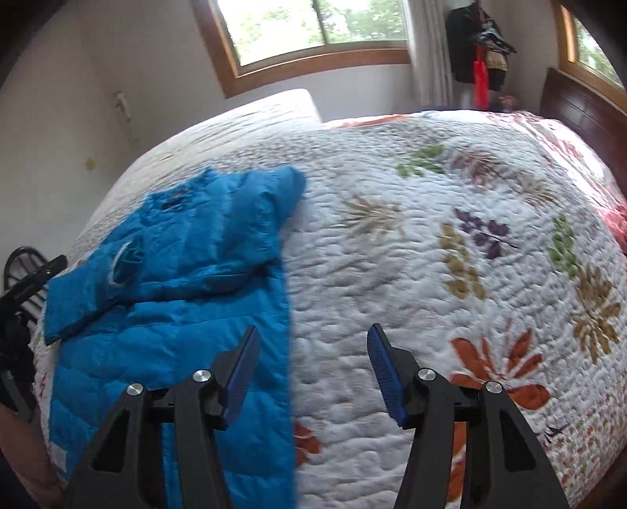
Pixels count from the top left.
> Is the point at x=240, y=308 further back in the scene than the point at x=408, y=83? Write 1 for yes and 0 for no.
0
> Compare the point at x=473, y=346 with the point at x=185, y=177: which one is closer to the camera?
the point at x=473, y=346
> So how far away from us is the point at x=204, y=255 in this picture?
roughly 0.248 metres
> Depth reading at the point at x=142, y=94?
roughly 1.116 metres
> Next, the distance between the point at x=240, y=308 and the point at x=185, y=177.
roughly 0.425 metres
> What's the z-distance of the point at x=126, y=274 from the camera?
roughly 0.244 metres
